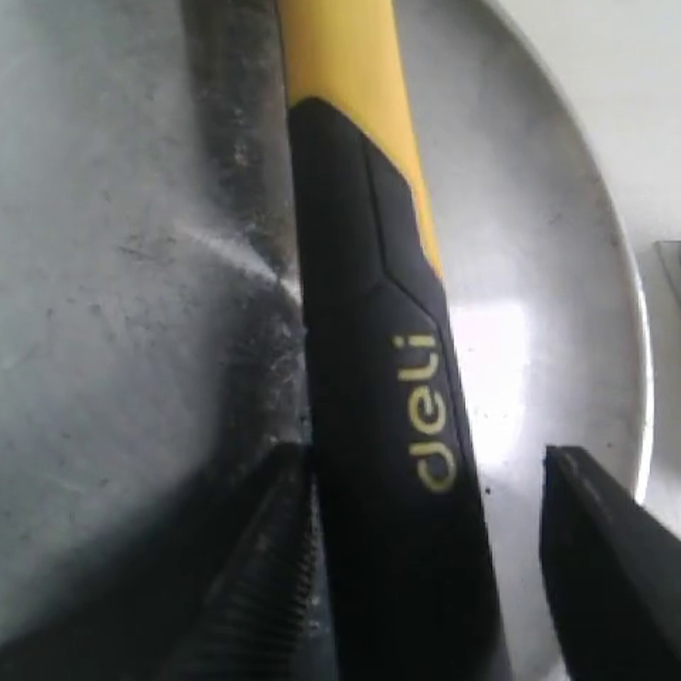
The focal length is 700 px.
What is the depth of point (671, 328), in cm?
23.1
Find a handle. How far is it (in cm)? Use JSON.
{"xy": [413, 592], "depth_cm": 10.6}
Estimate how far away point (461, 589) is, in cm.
10.9
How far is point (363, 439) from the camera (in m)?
0.112
